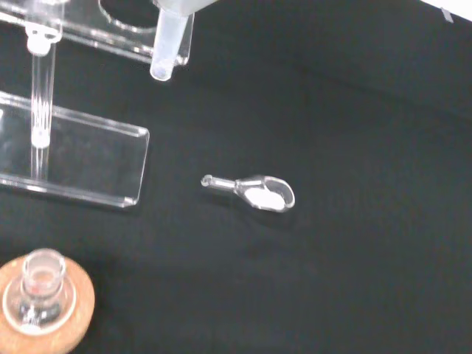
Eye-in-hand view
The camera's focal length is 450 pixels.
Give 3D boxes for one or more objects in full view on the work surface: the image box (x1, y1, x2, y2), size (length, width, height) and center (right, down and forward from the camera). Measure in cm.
1. clear glass scoop: [201, 175, 295, 212], [10.6, 2.9, 2.2], [1.6, 1.6, 49.4] cm

